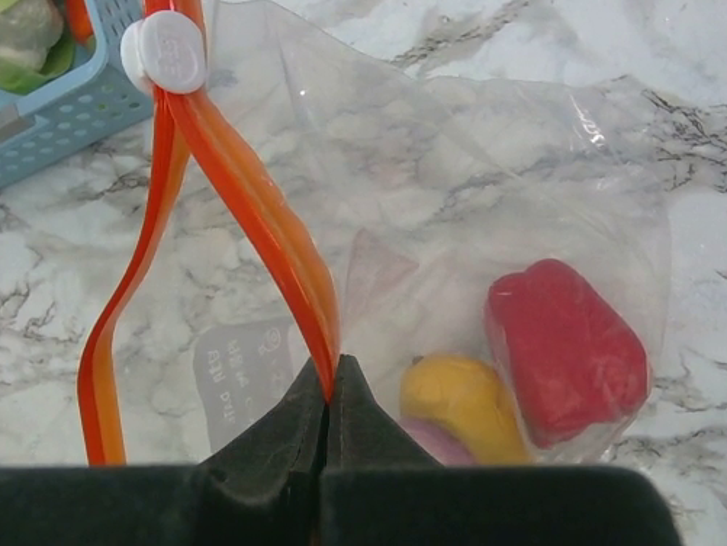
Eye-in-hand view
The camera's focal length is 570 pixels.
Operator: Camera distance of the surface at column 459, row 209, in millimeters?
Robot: About 352 millimeters
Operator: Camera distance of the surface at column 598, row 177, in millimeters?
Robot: About 336 millimeters
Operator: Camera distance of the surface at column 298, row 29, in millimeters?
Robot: About 386 millimeters
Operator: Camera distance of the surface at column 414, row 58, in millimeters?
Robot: About 367 millimeters
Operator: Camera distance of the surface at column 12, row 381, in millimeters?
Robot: About 408 millimeters
